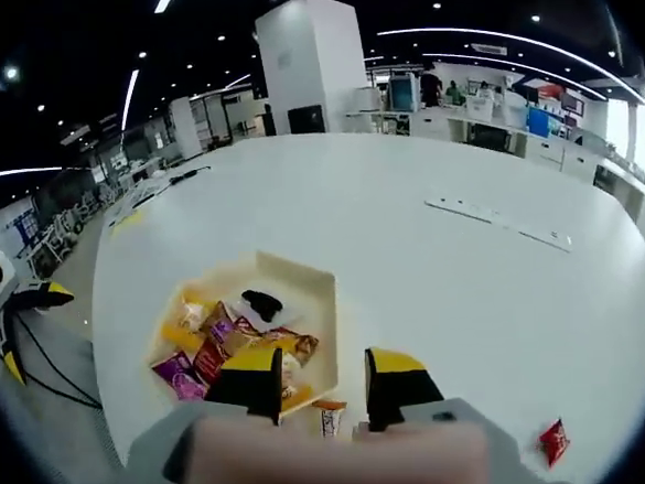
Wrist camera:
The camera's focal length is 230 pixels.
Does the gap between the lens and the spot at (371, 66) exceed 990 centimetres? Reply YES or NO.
NO

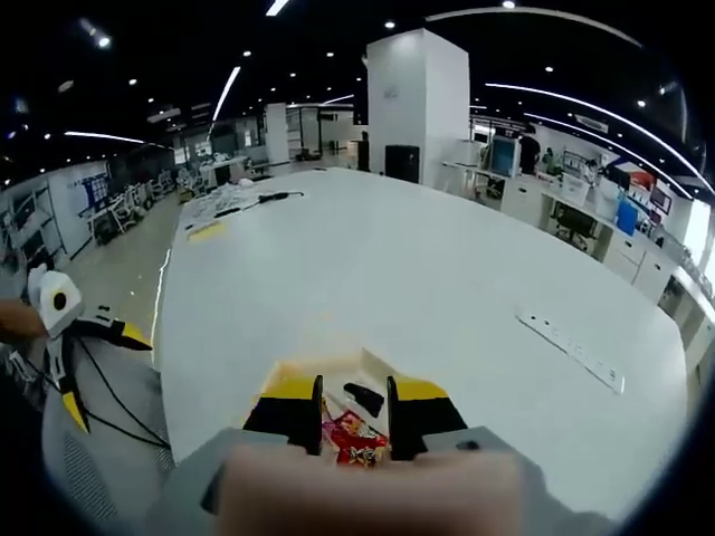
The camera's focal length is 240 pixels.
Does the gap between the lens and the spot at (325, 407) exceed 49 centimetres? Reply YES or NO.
NO

